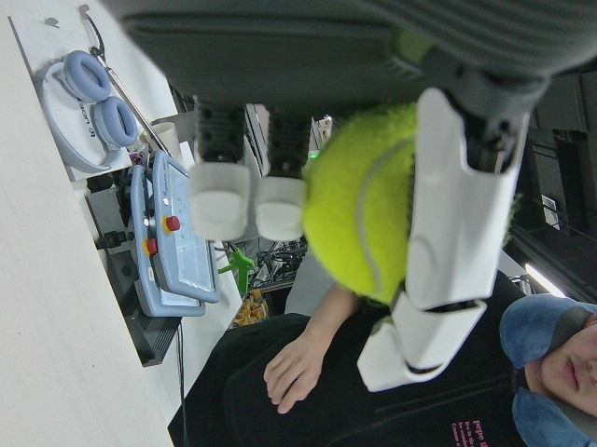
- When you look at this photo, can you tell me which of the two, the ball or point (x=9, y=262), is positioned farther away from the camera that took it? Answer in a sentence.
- I think point (x=9, y=262).
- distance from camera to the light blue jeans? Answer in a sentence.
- I'd need a view that shows the light blue jeans, and this one doesn't.
